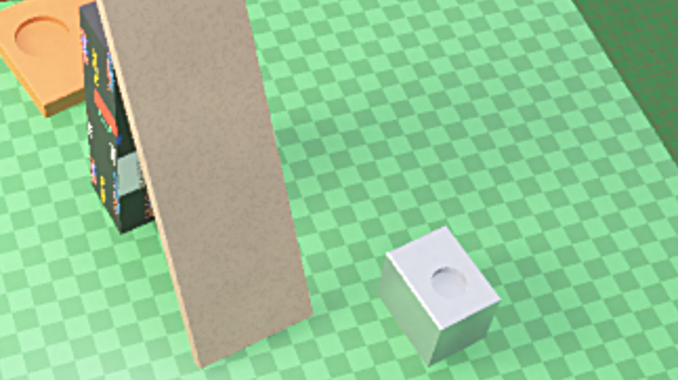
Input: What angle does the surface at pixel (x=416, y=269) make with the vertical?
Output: About 89°.
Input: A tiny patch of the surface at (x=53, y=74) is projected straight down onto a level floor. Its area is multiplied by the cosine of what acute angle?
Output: About 0°.
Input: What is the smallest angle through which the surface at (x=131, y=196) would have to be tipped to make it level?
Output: About 90°.
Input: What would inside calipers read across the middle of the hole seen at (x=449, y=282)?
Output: About 2.3 cm.
